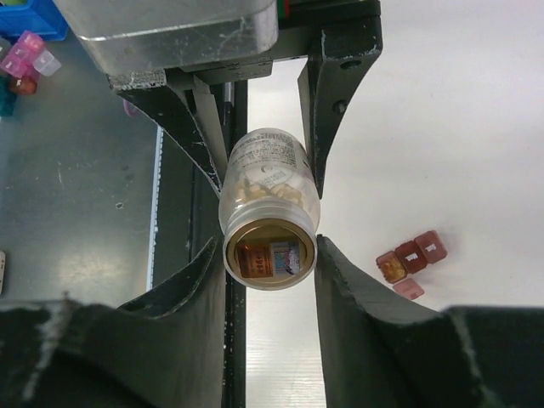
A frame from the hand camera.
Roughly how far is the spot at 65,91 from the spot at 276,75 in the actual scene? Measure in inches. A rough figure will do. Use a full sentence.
As the crow flies, the spot at 65,91 to the spot at 276,75 is 16 in.

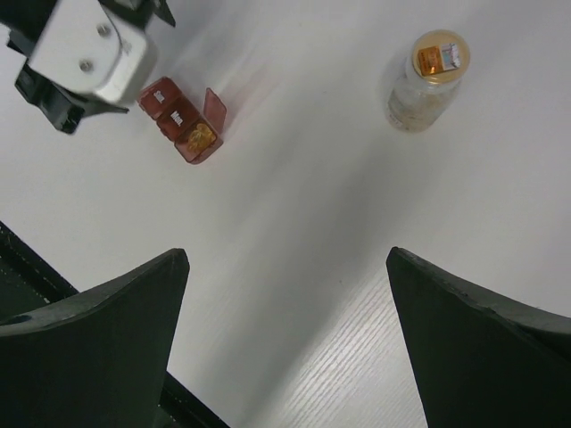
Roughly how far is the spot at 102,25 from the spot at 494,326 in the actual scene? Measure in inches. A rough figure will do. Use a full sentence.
As the crow flies, the spot at 102,25 to the spot at 494,326 is 8 in.

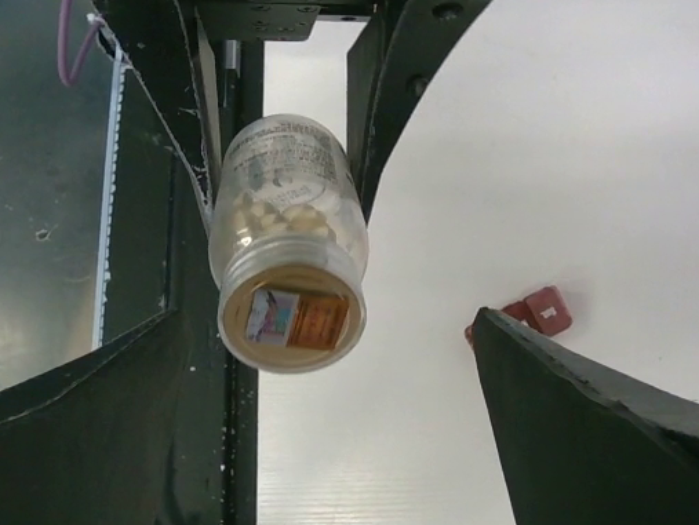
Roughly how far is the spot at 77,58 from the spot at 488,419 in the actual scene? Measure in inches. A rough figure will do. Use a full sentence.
As the crow flies, the spot at 77,58 to the spot at 488,419 is 21 in.

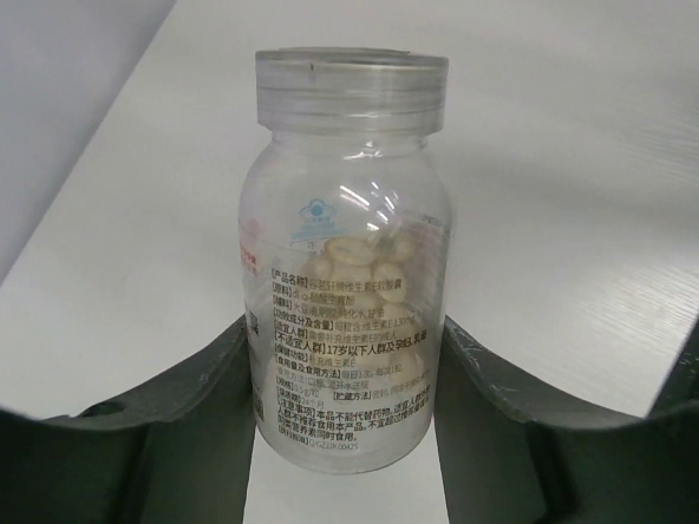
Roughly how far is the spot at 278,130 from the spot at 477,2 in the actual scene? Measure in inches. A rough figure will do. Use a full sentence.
As the crow flies, the spot at 278,130 to the spot at 477,2 is 19 in.

